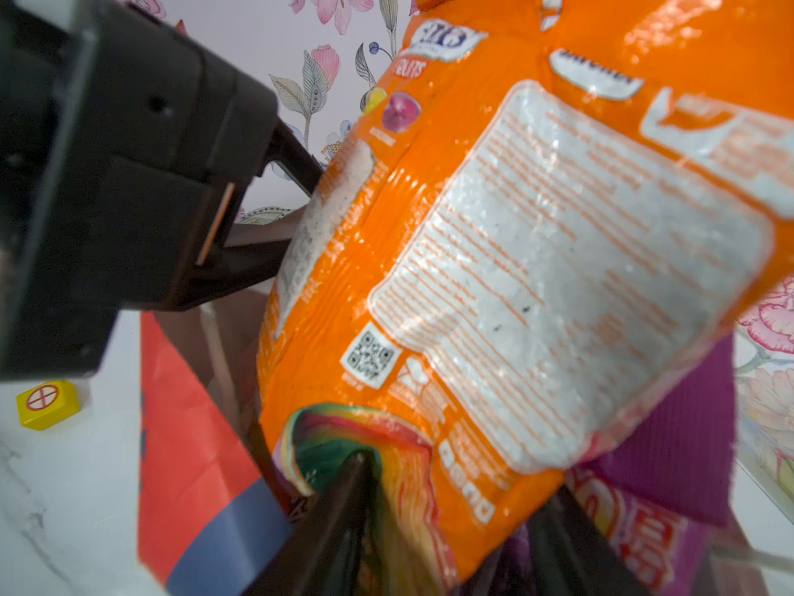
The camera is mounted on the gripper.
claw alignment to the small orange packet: right by 2.9 cm, up by 7.8 cm
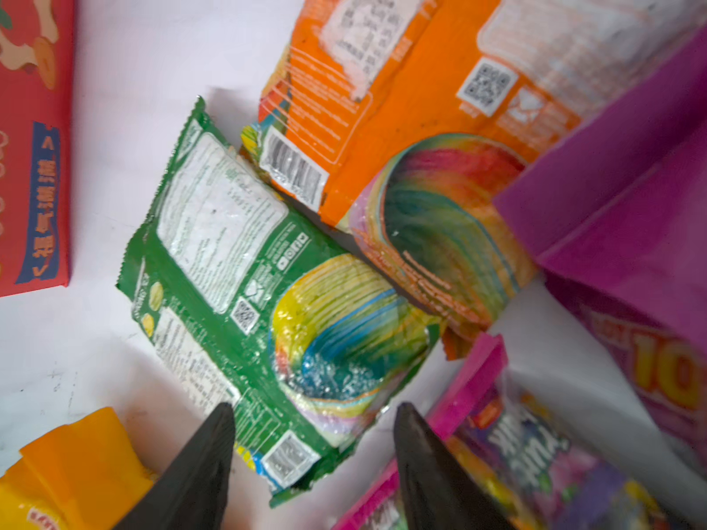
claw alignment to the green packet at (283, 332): left by 1.3 cm, up by 0.7 cm
